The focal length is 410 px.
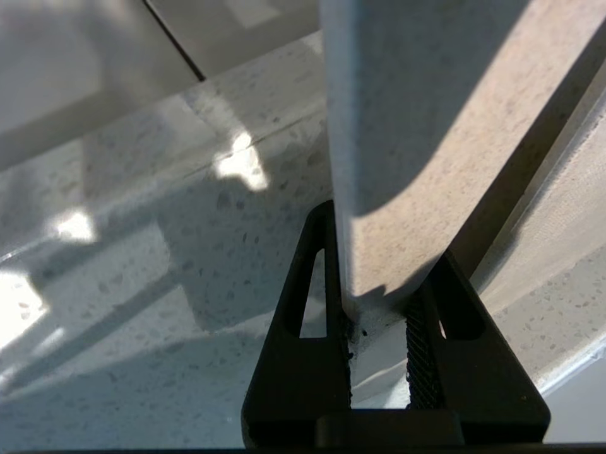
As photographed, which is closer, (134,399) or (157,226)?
(157,226)

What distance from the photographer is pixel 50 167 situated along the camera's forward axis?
0.351 ft

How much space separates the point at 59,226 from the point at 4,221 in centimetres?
1.5

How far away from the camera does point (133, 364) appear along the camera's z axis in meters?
0.128

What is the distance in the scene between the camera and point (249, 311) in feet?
0.438

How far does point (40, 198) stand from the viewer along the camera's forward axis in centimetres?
10.0

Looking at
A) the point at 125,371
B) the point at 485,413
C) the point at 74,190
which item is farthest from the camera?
the point at 125,371

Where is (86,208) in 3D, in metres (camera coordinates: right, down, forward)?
(-0.049, -0.004, 0.095)

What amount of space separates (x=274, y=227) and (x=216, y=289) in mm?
26

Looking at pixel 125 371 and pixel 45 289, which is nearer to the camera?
pixel 45 289

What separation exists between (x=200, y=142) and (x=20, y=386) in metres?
0.085

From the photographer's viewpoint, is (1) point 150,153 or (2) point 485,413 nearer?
(2) point 485,413

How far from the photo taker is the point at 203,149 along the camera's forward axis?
0.098 meters

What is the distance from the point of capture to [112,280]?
0.106 meters

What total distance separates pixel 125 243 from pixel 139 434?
0.088 meters

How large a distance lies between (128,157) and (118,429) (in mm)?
99

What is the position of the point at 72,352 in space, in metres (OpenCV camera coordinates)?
(-0.063, 0.034, 0.115)

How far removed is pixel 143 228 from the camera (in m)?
0.101

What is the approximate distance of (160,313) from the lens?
0.119 metres

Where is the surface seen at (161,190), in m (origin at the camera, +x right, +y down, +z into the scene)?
(-0.033, -0.008, 0.097)

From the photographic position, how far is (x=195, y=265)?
4.47 inches

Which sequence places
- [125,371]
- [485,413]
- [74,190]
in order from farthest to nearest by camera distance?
1. [125,371]
2. [74,190]
3. [485,413]
